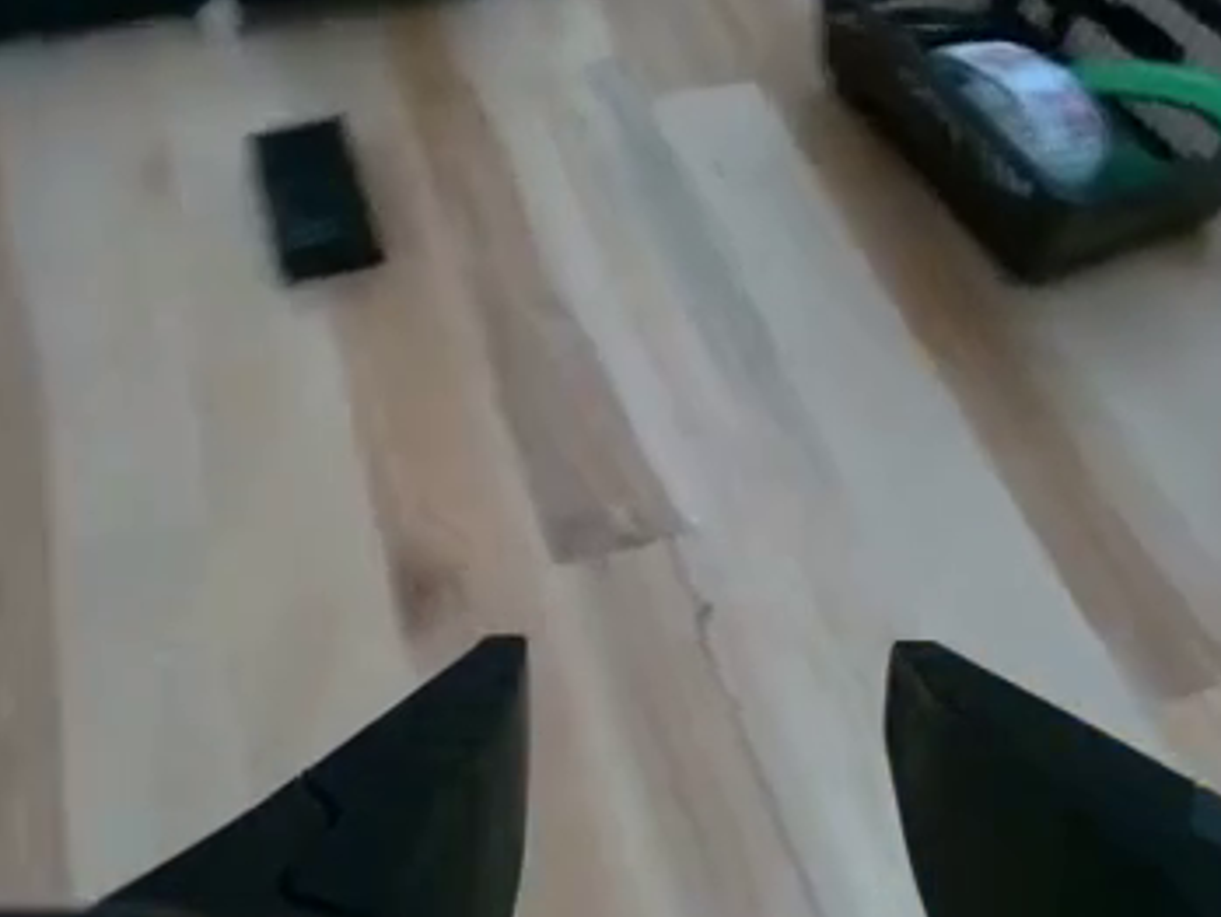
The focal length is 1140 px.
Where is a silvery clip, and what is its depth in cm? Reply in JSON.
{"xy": [1012, 92], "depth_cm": 34.1}
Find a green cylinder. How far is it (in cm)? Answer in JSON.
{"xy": [1187, 92], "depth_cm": 35.9}
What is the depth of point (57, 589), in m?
0.306
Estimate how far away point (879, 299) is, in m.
0.368
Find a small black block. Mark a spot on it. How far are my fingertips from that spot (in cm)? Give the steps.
Where the fingertips would meet: pixel (715, 689), depth ≈ 10.9 cm
Small black block: pixel (313, 201), depth ≈ 37.0 cm
Ahead = object depth - fingertip depth = 37.0 - 10.9 = 26.1 cm
Right of the fingertips ≈ -10.6 cm
Down from the fingertips ≈ -11.4 cm
Total distance = √(ahead² + right² + down²) = √(26.1² + (-10.6)² + (-11.4)²) = 30.4 cm
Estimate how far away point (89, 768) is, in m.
0.278
